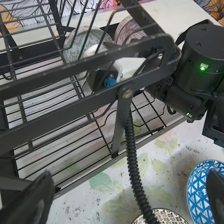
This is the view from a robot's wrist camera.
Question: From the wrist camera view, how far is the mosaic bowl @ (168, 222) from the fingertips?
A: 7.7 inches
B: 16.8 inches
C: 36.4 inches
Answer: A

